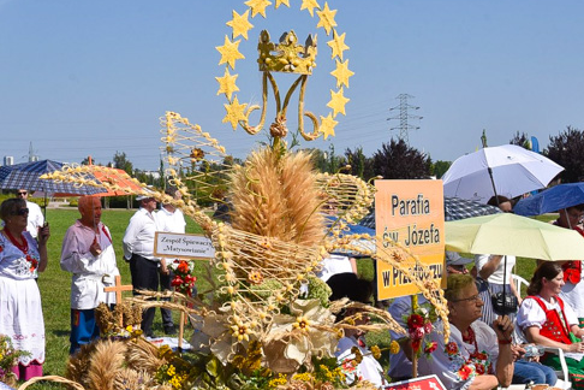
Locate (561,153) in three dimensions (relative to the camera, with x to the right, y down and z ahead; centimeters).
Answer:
(1280, -196, 4386)

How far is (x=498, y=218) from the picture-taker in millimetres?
7777

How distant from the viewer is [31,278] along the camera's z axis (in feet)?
26.0

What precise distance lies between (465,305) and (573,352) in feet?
4.97

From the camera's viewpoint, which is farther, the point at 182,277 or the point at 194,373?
the point at 182,277

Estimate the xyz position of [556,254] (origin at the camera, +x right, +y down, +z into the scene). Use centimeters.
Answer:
(206, 46, 716)

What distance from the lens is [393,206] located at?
4.26 meters

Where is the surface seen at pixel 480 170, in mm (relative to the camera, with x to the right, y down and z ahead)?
(2297, -300, 11292)

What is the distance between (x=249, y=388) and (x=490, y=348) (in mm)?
2861

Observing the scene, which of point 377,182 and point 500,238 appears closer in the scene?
point 377,182

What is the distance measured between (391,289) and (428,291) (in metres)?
0.52

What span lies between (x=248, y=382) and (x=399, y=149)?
34.9 metres

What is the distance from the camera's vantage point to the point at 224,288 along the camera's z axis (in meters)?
3.35

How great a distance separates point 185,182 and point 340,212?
627 millimetres

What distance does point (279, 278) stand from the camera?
3.38m

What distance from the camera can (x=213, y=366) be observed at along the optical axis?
335cm

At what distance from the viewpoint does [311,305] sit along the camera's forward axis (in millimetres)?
3359

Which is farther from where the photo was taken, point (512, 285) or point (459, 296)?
point (512, 285)

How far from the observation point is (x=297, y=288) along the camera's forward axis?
3426 millimetres

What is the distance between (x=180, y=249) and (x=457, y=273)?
218cm

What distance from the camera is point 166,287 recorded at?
39.7 ft

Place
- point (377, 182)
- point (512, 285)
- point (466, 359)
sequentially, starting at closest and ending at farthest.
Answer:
point (377, 182) → point (466, 359) → point (512, 285)

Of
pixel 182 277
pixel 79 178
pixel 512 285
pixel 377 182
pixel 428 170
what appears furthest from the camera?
pixel 428 170
